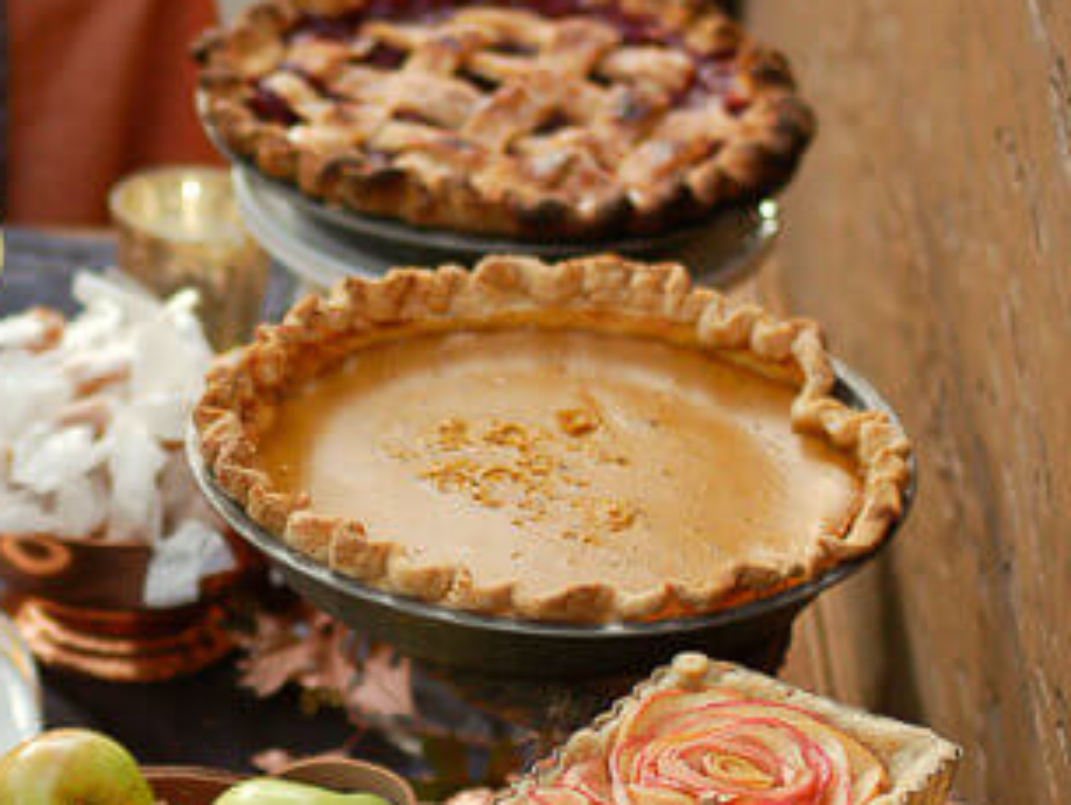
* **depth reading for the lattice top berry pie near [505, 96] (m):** 2.20
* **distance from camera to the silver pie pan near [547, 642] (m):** 1.77
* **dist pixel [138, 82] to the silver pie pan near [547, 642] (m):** 0.90
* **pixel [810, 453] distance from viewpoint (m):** 1.92
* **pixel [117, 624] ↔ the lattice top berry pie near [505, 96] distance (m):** 0.28
